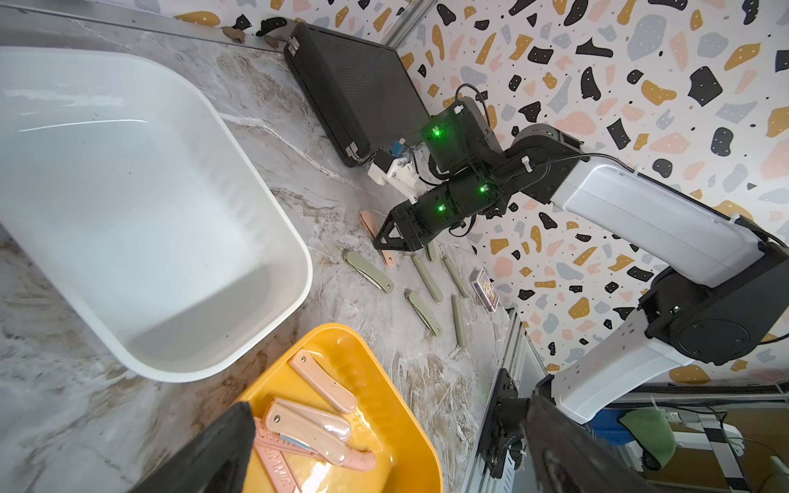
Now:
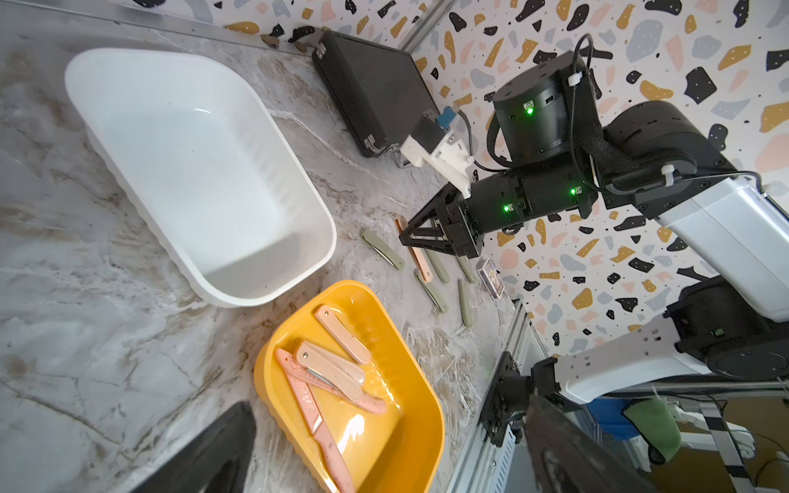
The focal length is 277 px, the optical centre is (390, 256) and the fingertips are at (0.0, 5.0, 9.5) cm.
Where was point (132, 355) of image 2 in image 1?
[35, 457]
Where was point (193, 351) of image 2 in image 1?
[128, 434]
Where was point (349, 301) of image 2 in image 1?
[333, 342]
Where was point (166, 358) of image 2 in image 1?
[88, 451]
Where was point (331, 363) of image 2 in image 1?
[308, 422]
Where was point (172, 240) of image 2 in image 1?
[83, 306]
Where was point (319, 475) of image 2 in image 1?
out of view
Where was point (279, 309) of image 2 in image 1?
[244, 362]
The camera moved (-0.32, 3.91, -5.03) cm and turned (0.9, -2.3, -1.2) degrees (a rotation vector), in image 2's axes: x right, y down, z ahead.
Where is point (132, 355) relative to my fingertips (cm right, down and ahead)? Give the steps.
Same point in image 1: (35, 457)
Lens distortion: small
With the camera's turn undone = (35, 457) rotated by (-0.9, 2.3, 1.2) degrees = (55, 447)
Shift in y = 447 - 355 = 92 px
Pixels from centre = 447 - 256 = 191 px
Depth = (focal length · move down - pixels from centre · move ahead) / shift = (277 · 3.91 - 191 · (-5.03)) / 92 = (1083.07 - (-960.73)) / 92 = 2043.8 / 92 = 22.2 cm
Right of the camera ≈ -20.7 cm
Down from the camera ≈ 7.4 cm
From the fingertips = (right, down, depth) - fingertips = (-20.7, 7.4, 22.2) - (0.0, 5.0, 9.5) = (-20.7, 2.4, 12.7) cm
Would the fingertips close on that exact spot? no
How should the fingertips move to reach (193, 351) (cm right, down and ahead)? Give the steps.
Same point in image 1: (128, 434)
Lens distortion: small
With the camera's turn undone = (128, 434) rotated by (-0.9, 2.3, 1.2) degrees = (142, 428)
Shift in y = 428 - 351 = 77 px
Pixels from centre = 428 - 256 = 172 px
Depth = (focal length · move down - pixels from centre · move ahead) / shift = (277 · 3.91 - 172 · (-5.03)) / 77 = (1083.07 - (-865.16)) / 77 = 1948.23 / 77 = 25.3 cm
Right of the camera ≈ -18.0 cm
Down from the camera ≈ 8.0 cm
From the fingertips = (right, down, depth) - fingertips = (-18.0, 8.0, 25.3) - (0.0, 5.0, 9.5) = (-18.0, 3.0, 15.8) cm
Would the fingertips close on that exact spot? no
